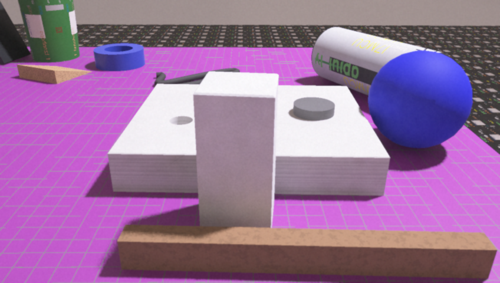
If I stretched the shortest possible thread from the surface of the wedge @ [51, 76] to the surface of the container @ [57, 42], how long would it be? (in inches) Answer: 0.7 inches
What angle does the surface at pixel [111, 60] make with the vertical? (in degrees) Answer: 0 deg
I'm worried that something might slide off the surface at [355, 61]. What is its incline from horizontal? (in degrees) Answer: 71 deg
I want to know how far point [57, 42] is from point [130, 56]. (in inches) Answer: 3.9 inches
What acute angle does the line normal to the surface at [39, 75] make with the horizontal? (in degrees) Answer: 0 deg
